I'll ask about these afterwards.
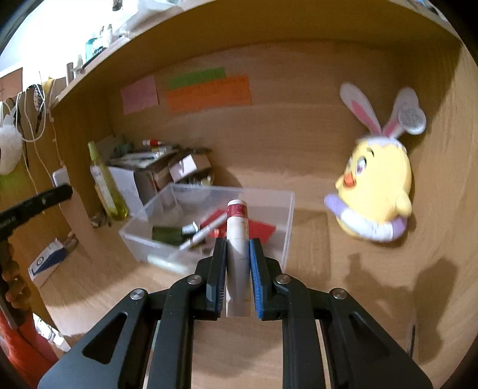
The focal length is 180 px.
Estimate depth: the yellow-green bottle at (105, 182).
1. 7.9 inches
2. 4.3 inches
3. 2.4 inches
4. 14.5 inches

4. 14.5 inches

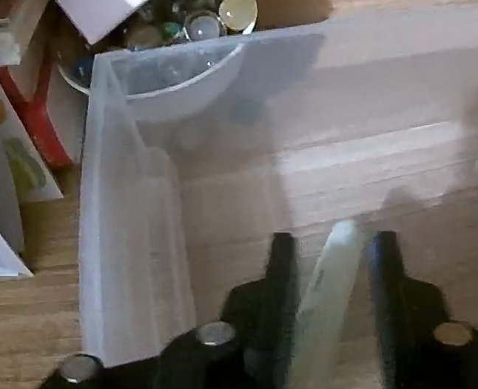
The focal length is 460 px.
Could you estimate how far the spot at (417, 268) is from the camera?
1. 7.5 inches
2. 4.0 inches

1. 7.5 inches

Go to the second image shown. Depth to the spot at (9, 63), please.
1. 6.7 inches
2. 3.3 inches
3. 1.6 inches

1. 6.7 inches

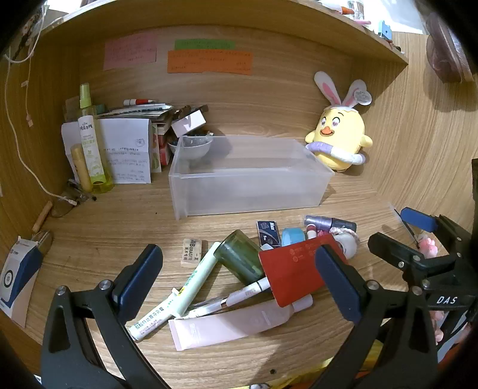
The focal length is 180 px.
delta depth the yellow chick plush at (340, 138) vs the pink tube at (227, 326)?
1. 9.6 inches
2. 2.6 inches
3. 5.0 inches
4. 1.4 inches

1. 9.6 inches

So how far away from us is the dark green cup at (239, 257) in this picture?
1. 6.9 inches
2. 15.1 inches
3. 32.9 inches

1. 6.9 inches

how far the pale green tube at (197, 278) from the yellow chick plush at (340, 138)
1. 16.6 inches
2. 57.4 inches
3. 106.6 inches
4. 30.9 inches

1. 16.6 inches

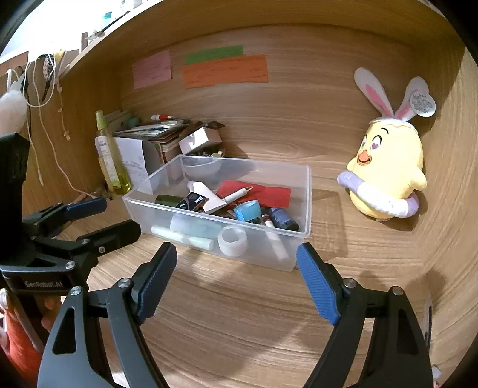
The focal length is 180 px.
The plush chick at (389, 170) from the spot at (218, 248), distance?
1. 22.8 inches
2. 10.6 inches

2. 10.6 inches

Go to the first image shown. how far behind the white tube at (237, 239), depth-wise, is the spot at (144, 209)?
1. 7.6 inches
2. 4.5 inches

1. 7.6 inches

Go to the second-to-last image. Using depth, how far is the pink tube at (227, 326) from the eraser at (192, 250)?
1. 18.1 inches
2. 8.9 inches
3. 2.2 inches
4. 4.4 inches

4. 4.4 inches

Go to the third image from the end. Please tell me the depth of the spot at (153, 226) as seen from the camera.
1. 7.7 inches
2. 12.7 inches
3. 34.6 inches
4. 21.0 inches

1. 7.7 inches

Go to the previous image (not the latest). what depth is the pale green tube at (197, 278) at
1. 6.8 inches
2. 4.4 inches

1. 6.8 inches

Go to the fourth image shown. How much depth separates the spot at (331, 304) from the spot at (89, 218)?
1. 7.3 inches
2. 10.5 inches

2. 10.5 inches

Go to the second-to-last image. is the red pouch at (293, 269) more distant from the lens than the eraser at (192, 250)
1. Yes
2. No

2. No

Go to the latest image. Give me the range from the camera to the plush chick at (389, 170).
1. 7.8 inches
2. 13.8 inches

1. 7.8 inches

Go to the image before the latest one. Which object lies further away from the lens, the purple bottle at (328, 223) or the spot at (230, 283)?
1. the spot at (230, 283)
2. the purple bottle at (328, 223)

2. the purple bottle at (328, 223)

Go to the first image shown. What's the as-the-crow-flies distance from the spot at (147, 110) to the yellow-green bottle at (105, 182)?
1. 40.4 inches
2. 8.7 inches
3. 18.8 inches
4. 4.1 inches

2. 8.7 inches

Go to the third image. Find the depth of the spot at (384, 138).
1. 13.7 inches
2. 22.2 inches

1. 13.7 inches

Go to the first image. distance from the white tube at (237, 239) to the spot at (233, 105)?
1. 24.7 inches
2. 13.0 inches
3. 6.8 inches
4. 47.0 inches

2. 13.0 inches

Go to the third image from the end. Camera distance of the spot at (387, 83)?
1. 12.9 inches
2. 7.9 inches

2. 7.9 inches

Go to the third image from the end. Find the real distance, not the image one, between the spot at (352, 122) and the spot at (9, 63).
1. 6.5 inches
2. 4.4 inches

1. 6.5 inches

